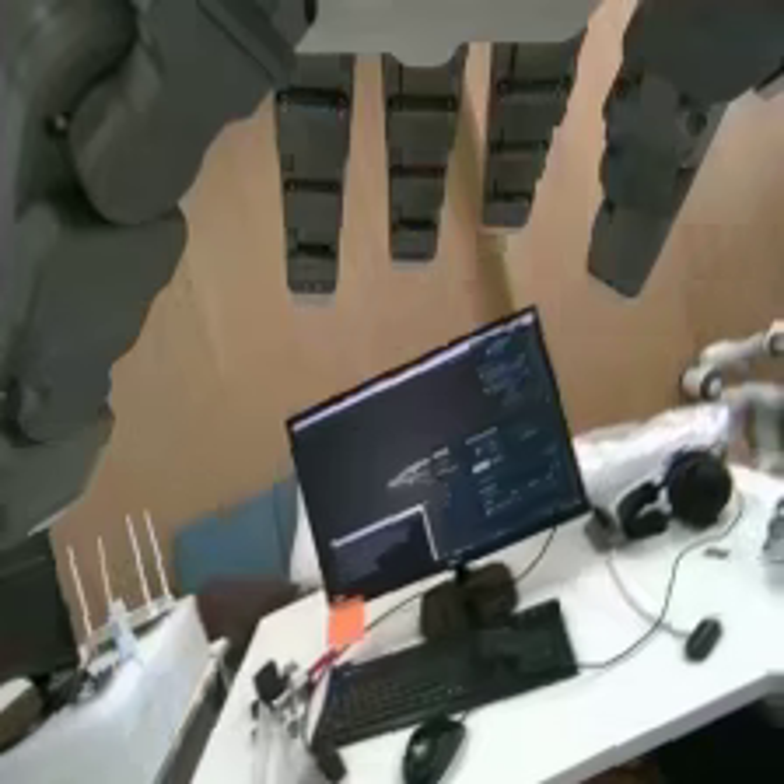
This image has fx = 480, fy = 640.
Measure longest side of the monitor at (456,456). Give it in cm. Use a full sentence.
The maximum extent of the monitor at (456,456) is roughly 54.0 centimetres.

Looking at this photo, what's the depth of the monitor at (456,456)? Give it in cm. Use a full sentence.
The picture puts the monitor at (456,456) at a depth of 96.2 centimetres.

